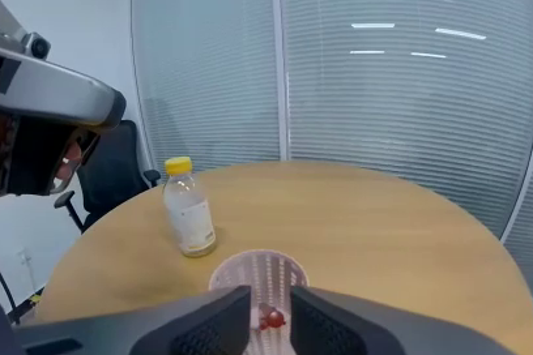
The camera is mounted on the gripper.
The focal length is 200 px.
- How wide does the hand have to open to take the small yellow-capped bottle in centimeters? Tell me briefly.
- Probably around 6.6 cm.
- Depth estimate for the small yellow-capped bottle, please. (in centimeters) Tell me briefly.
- 29.9 cm or so.
